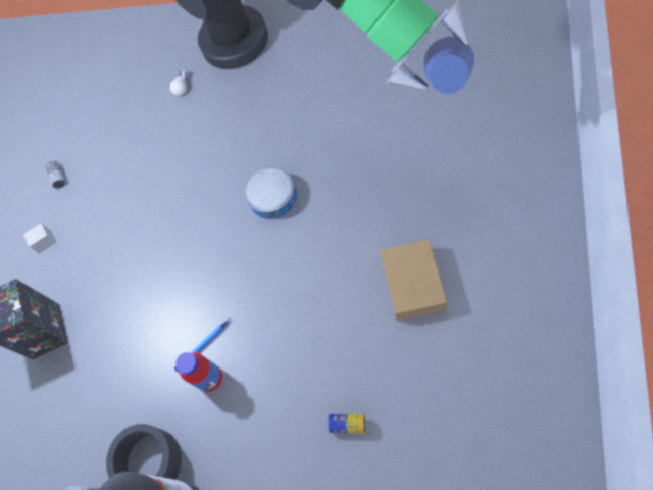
The battery near x=346, y=423 has a depth from the camera of 87 cm.
From where the picture was taken, the cup near x=448, y=64 is about 79 cm away.
In this photo, of the surface at x=288, y=406 and the surface at x=114, y=277, the more distant one is the surface at x=114, y=277.
In this image, the depth of the box near x=413, y=280 is roughly 93 cm.
The actual distance between the bulb near x=179, y=83 and the box near x=413, y=280 is close to 60 cm.
Relative to the camera, the surface at x=217, y=55 sits at a depth of 118 cm.
The depth of the surface at x=289, y=179 is 104 cm.
